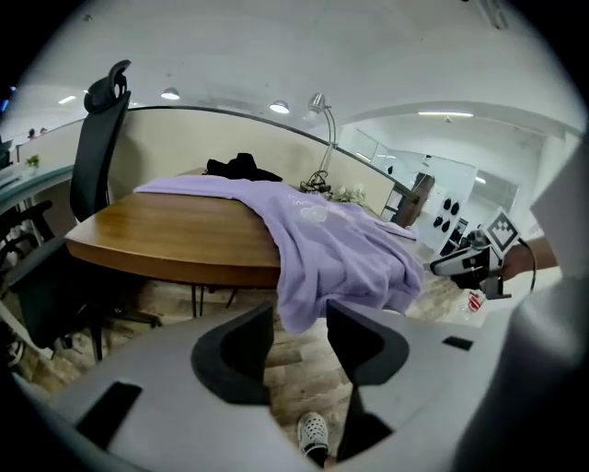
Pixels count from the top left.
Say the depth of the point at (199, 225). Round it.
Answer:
0.16 m
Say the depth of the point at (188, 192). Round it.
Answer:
0.23 m
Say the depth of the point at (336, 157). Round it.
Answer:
0.68 m
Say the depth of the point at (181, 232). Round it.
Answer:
0.13 m
